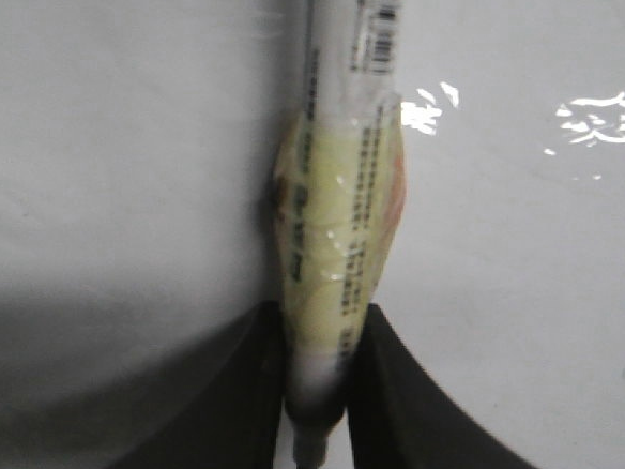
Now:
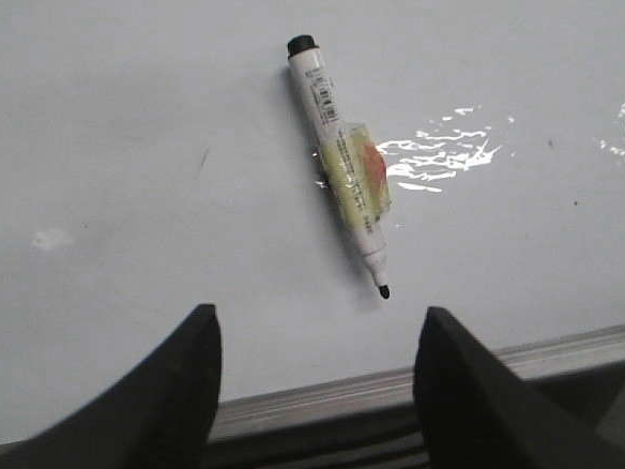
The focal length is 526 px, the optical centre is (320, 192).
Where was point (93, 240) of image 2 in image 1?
out of view
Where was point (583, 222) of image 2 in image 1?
out of view
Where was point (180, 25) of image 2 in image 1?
out of view
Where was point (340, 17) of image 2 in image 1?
out of view
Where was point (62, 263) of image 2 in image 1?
out of view
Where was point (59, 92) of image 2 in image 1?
out of view
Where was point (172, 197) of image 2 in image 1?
out of view
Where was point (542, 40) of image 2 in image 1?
out of view
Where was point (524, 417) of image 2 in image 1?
on the gripper
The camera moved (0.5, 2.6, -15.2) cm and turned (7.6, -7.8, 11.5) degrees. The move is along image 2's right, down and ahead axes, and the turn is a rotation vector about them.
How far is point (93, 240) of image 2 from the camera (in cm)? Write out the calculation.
Same point in image 1: out of view, so can't triangulate
Estimated depth ≈ 26.5 cm
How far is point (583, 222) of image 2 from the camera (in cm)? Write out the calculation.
Same point in image 1: out of view, so can't triangulate
Estimated depth ≈ 27.9 cm
